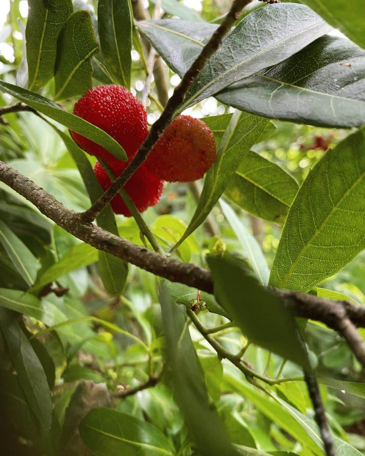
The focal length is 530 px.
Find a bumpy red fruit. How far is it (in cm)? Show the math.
Pixel: (112, 119)
Opposite edges: (84, 95), (141, 143)
Size in the image = sqrt((141 - 84)^2 + (143 - 95)^2) = 75 px
Actual size ≈ 2.2 cm
Distance from the camera = focal length * actual size / size in the image = 530 * 2.2 / 75 = 15.5 cm
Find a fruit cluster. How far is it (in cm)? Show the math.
Pixel: (130, 133)
Opposite edges: (74, 107), (201, 177)
Size in the image = sqrt((201 - 74)^2 + (177 - 107)^2) = 145 px
Actual size ≈ 4.4 cm
Distance from the camera = focal length * actual size / size in the image = 530 * 4.4 / 145 = 16.1 cm
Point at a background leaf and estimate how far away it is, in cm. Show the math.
Pixel: (225, 163)
Opposite edges: (178, 245), (251, 116)
Size in the image = sqrt((251 - 178)^2 + (245 - 116)^2) = 148 px
Actual size ≈ 4.2 cm
Distance from the camera = focal length * actual size / size in the image = 530 * 4.2 / 148 = 15.0 cm
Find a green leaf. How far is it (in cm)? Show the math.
Pixel: (242, 46)
Opposite edges: (163, 57), (327, 24)
Size in the image = sqrt((327 - 163)^2 + (57 - 24)^2) = 167 px
Actual size ≈ 4.6 cm
Distance from the camera = focal length * actual size / size in the image = 530 * 4.6 / 167 = 14.6 cm
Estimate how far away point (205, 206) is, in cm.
15.7
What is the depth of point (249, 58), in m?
0.143
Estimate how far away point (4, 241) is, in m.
0.192
